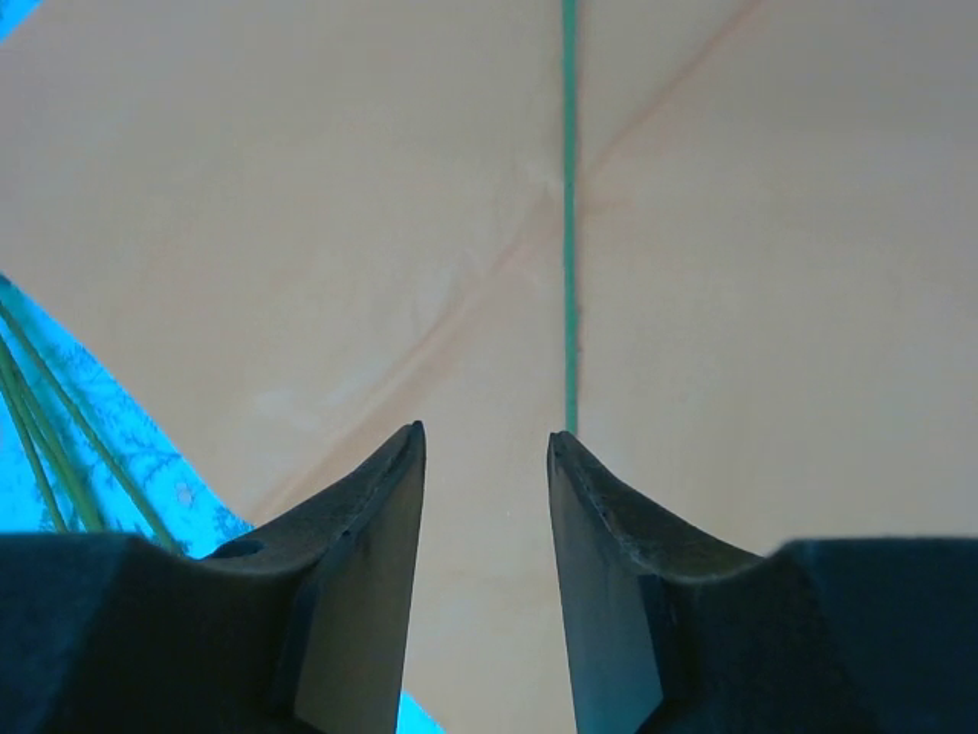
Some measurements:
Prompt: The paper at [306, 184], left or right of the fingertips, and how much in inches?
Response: Left 3.8 inches.

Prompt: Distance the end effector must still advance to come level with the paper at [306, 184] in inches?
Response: 7.6 inches.

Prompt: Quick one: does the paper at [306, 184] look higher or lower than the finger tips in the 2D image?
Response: Higher.

